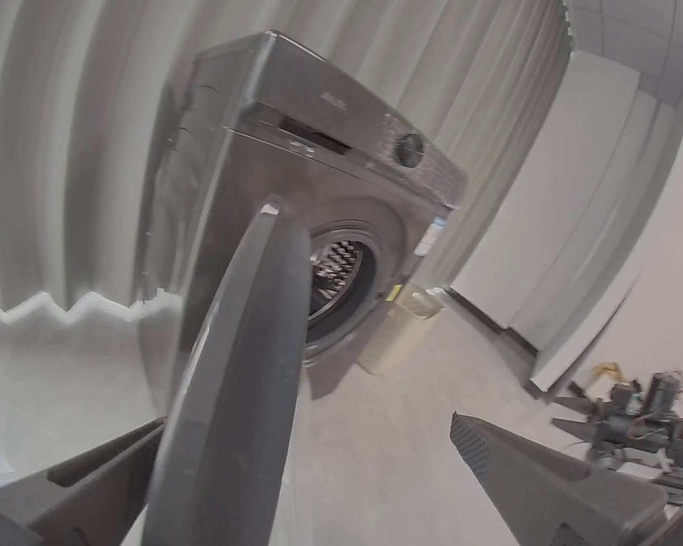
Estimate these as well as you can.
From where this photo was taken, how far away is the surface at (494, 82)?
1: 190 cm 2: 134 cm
2
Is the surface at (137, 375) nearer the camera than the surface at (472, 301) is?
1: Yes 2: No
1
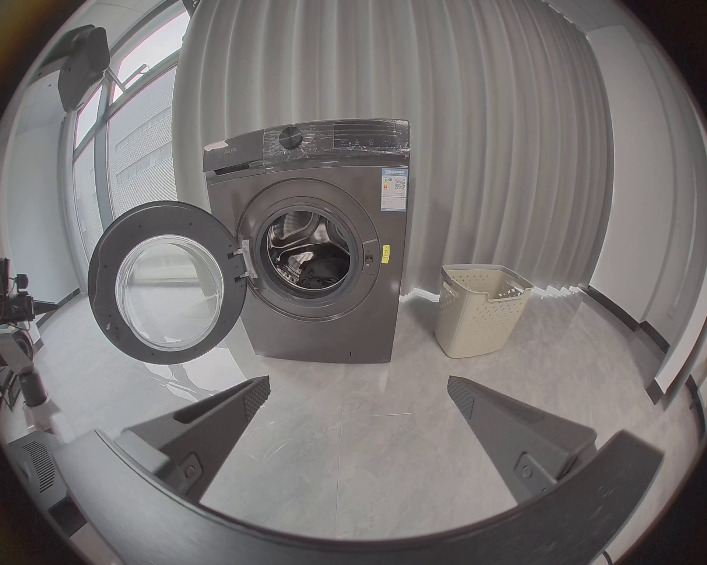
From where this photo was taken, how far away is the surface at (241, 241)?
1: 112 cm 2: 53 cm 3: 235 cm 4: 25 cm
2
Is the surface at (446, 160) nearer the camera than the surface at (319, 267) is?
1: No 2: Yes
1
